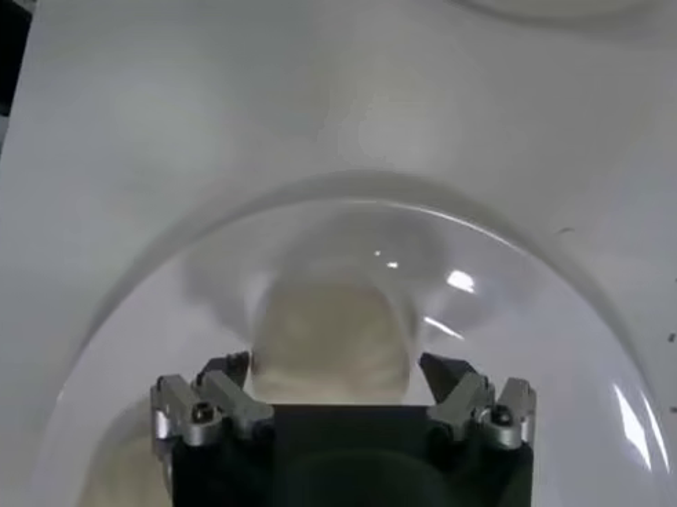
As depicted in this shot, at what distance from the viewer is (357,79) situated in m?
0.270

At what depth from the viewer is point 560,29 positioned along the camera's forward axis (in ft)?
0.926

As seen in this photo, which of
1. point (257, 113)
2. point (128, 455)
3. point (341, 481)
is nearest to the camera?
point (341, 481)

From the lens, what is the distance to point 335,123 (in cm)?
26.6

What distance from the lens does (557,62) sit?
11.01 inches

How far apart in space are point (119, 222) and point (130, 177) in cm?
2.7

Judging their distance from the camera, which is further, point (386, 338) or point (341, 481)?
point (386, 338)

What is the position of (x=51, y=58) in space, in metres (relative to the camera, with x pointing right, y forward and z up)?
(-0.171, 0.258, 0.116)

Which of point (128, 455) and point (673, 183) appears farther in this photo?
point (673, 183)

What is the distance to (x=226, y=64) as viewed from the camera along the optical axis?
265 mm

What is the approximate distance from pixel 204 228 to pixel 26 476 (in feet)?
0.540

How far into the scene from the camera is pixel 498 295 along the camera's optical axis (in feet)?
0.792

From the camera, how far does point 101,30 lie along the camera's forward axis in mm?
262

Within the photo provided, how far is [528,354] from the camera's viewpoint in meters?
0.245

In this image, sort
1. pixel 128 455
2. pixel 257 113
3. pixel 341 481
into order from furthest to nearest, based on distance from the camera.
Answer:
pixel 257 113 → pixel 128 455 → pixel 341 481

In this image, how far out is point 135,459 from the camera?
228mm

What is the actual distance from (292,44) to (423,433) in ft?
0.742

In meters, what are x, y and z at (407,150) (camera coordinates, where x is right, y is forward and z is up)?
(0.040, 0.267, 0.060)

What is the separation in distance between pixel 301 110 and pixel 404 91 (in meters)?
0.063

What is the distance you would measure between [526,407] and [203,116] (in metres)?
0.221

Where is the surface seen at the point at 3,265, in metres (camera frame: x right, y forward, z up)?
(-0.189, 0.243, -0.007)

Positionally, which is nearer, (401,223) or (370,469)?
(370,469)

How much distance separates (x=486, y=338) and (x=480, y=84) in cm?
15.0
